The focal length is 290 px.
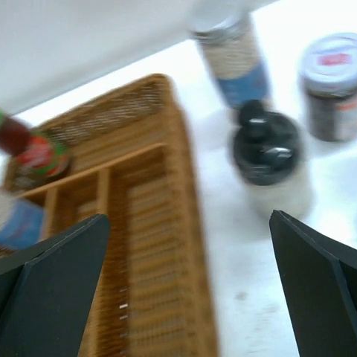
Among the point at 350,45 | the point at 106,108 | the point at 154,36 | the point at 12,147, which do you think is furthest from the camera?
the point at 154,36

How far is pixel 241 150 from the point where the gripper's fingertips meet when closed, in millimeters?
95

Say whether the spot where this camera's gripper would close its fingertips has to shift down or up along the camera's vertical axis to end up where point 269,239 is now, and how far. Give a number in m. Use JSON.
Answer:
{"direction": "down", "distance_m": 0.042}

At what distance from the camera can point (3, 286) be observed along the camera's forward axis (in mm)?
73

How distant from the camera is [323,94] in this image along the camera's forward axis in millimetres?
252

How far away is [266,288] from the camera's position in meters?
0.276

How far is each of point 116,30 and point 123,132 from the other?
0.685 feet

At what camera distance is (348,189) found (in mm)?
282

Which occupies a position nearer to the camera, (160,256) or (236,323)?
(236,323)

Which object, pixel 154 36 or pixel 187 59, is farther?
pixel 154 36

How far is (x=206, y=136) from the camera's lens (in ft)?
1.295

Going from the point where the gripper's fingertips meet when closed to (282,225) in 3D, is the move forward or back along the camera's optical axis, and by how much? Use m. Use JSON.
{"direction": "back", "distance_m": 0.024}

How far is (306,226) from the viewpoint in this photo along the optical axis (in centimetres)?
11.5

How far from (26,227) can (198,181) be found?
215 mm

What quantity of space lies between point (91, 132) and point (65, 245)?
15.57 inches

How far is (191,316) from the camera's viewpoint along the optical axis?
237mm

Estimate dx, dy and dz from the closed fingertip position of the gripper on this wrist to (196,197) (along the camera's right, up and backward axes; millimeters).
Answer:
(16, -1, -187)

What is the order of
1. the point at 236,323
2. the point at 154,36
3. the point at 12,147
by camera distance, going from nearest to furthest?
1. the point at 236,323
2. the point at 12,147
3. the point at 154,36

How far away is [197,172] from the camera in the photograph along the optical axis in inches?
14.58

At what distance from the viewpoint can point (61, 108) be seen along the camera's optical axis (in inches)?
23.32

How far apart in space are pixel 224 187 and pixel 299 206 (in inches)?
3.90

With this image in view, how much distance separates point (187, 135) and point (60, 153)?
20.4 cm

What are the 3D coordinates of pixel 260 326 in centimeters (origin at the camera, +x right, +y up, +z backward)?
(7.6, -13.8, -26.4)

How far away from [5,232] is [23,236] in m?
0.022

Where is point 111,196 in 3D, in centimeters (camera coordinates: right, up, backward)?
(-8.0, -2.2, -35.7)

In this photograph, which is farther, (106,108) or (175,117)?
(106,108)

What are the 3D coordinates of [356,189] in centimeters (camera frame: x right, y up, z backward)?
(17.8, -1.1, -27.9)
